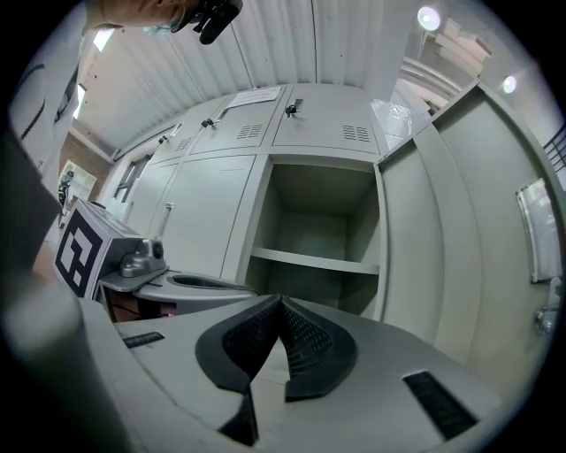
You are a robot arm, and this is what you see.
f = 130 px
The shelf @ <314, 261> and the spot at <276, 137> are 31.3 centimeters apart.
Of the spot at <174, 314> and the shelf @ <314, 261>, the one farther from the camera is the shelf @ <314, 261>.
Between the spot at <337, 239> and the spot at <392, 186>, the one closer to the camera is the spot at <392, 186>.
